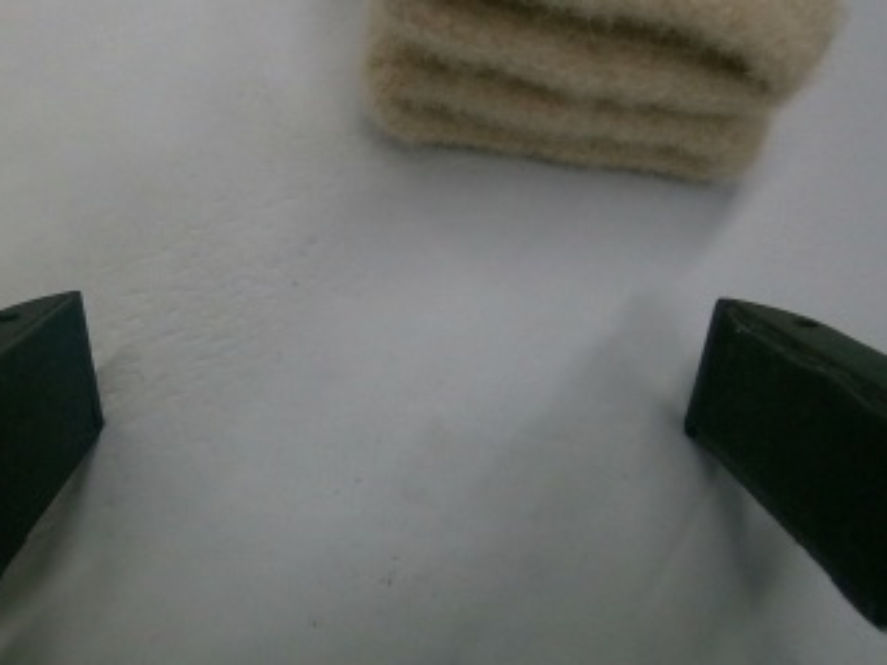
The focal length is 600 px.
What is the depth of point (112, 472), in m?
0.092
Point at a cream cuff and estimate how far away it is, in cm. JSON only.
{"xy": [586, 84], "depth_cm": 9.6}
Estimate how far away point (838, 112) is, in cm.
12.4
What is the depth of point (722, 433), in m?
0.079
